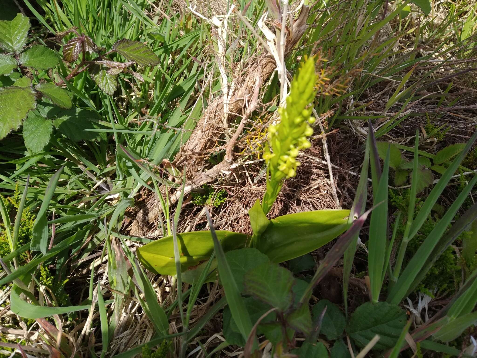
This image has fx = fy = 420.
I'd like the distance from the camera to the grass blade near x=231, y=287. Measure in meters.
0.270 m, roughly.
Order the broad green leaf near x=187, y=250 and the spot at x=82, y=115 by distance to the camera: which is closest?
The broad green leaf near x=187, y=250 sits closer.
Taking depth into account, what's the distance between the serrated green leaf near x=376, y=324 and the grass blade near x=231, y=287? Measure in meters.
I'd say 0.125 m.
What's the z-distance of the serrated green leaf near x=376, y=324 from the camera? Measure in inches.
12.4 in from the camera.
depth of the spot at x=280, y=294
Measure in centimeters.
27.8 cm, roughly.
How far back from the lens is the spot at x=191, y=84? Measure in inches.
Roughly 17.8 in from the viewpoint.
